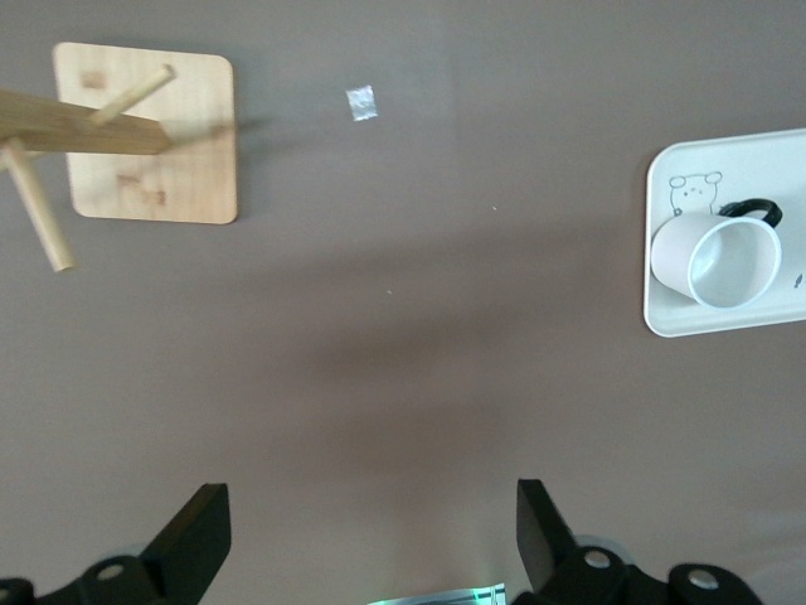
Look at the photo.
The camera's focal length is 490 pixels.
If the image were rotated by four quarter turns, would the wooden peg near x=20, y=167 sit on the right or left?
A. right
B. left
B
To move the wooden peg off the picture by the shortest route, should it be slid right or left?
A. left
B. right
A
